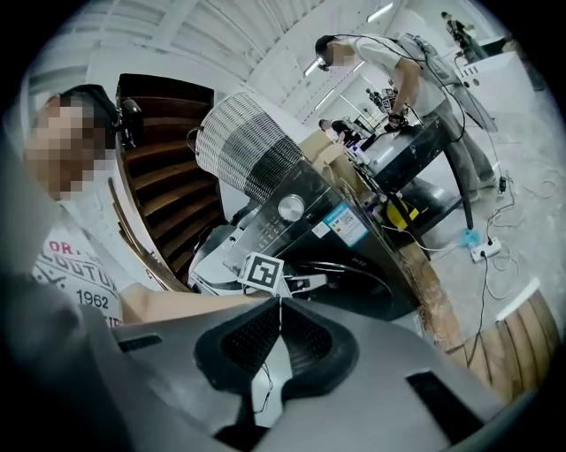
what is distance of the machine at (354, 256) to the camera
About 35.2 cm
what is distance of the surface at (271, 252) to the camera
About 42.3 cm
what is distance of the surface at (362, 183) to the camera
About 103.9 cm
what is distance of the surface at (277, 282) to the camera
About 23.5 cm
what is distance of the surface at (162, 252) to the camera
About 115.5 cm
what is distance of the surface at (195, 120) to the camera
About 117.1 cm
